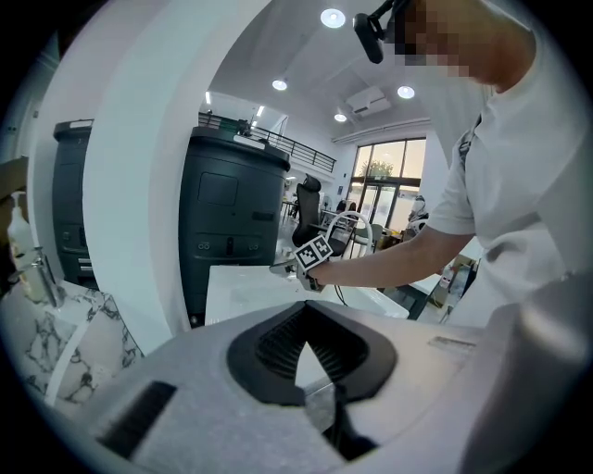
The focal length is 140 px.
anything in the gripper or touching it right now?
There's a pale pointed piece in front of a black ribbed part at the centre, but I can't tell if it's being held or is part of the gripper.
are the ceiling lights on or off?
They're on, with several round ones lit.
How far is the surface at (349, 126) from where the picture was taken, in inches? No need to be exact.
201 inches
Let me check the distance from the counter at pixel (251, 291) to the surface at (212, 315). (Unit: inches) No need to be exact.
7 inches
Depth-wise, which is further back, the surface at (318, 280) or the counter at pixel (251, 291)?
the counter at pixel (251, 291)
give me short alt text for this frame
Fisheye view of a bright indoor workspace with a person in a white T-shirt reaching across a white surface, near tall dark cabinet-like units.
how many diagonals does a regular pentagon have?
A regular pentagon has five diagonals.
